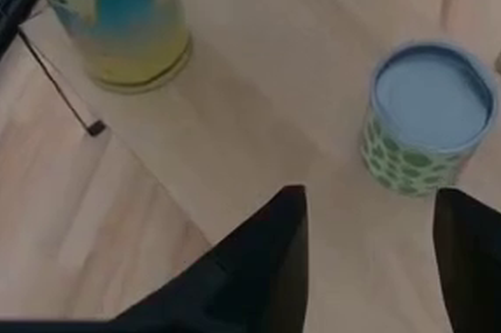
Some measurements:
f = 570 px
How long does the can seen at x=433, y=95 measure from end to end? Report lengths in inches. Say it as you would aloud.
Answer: three inches
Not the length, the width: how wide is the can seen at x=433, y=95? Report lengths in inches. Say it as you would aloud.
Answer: two inches
